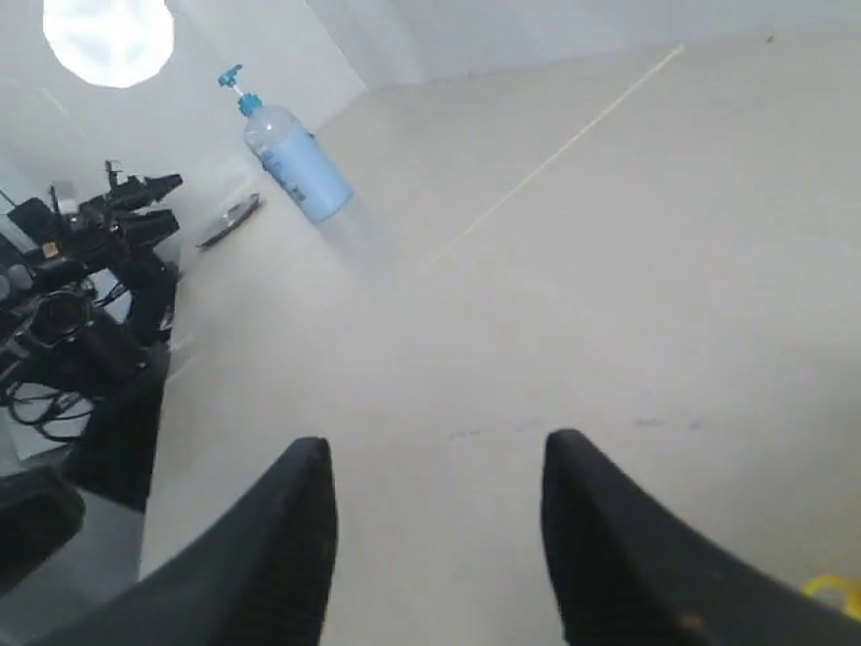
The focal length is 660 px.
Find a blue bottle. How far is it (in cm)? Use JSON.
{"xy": [297, 167], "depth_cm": 105.7}
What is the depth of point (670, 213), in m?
0.482
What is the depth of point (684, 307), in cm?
39.8
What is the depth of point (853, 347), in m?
0.308
